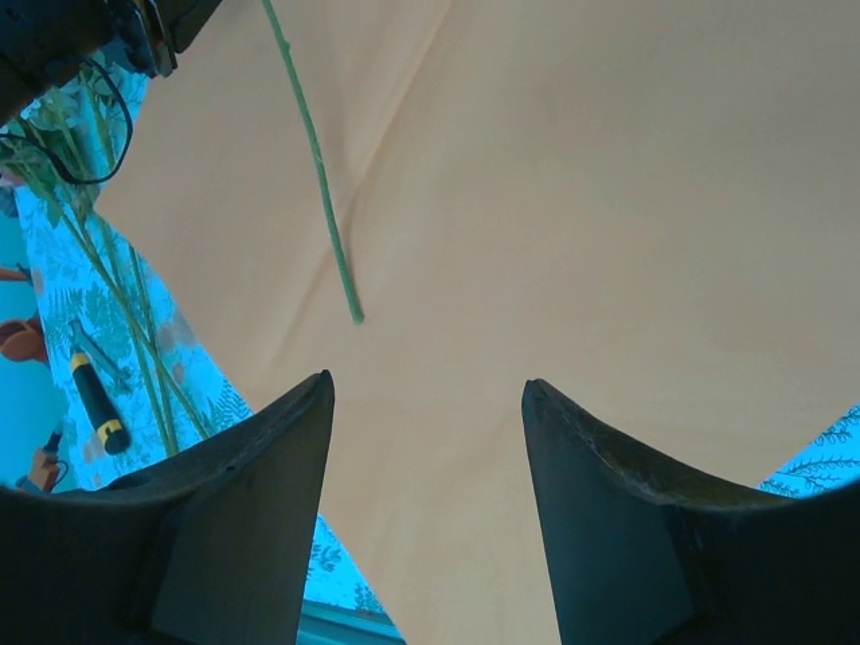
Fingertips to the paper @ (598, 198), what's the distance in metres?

0.162 m

